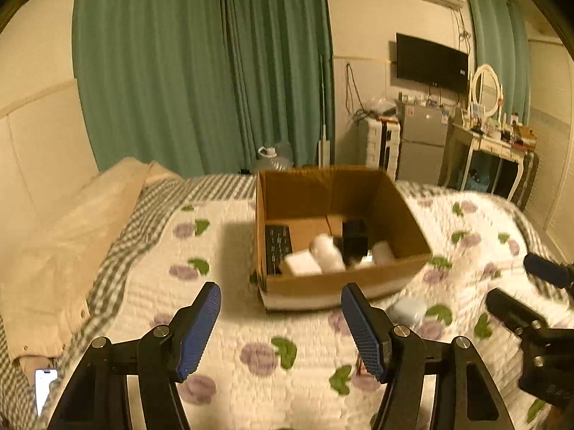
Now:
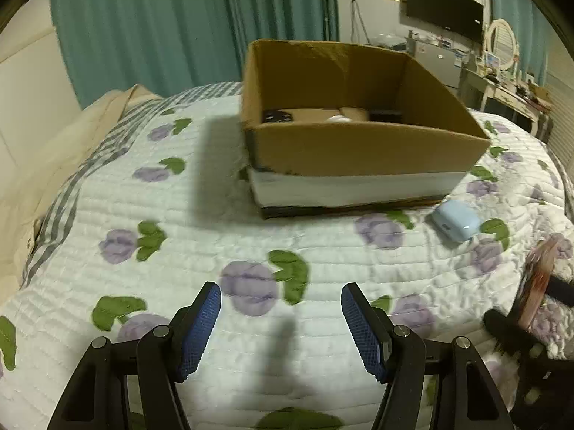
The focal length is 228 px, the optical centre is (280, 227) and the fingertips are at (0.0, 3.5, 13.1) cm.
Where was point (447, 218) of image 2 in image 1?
[399, 310]
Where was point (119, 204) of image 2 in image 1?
[163, 295]
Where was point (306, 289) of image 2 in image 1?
[295, 361]
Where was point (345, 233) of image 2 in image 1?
[321, 325]
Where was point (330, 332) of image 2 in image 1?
[309, 386]
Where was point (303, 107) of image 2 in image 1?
[298, 217]
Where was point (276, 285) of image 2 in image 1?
[276, 358]
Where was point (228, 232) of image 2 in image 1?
[244, 323]
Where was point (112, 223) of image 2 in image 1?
[158, 309]
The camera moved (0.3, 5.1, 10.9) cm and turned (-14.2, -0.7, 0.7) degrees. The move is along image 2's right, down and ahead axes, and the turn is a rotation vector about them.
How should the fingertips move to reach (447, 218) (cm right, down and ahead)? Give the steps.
Same point in image 1: (399, 310)
Lens distortion: too large to triangulate
Depth by eye ≈ 17.3 cm
Right of the camera ≈ 15.9 cm
Down from the camera ≈ -0.9 cm
From the fingertips = (right, down, depth) - fingertips = (15.9, -0.9, 17.3) - (0.0, 3.5, 13.1) = (15.9, -4.4, 4.2) cm
Is that point where the fingertips would close? no
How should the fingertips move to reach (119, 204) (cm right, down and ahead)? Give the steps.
Same point in image 1: (163, 295)
Lens distortion: too large to triangulate
Depth by eye ≈ 19.4 cm
Right of the camera ≈ -16.8 cm
Down from the camera ≈ -2.4 cm
From the fingertips = (right, down, depth) - fingertips = (-16.8, -2.4, 19.4) - (0.0, 3.5, 13.1) = (-16.8, -5.9, 6.3) cm
Is that point where the fingertips would close? no
